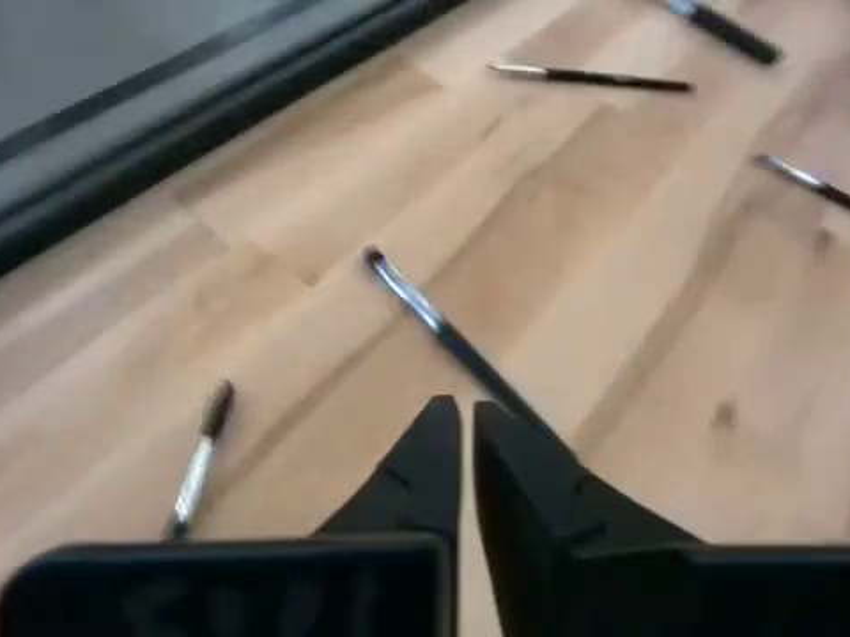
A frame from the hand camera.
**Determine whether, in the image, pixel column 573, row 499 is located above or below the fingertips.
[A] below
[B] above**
A

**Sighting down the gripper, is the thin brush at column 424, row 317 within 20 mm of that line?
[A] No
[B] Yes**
A

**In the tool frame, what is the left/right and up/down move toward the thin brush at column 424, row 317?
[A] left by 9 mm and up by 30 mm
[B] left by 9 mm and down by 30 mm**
B

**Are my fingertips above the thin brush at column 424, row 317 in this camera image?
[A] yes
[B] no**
B

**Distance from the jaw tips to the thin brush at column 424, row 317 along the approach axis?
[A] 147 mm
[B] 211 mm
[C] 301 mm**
A

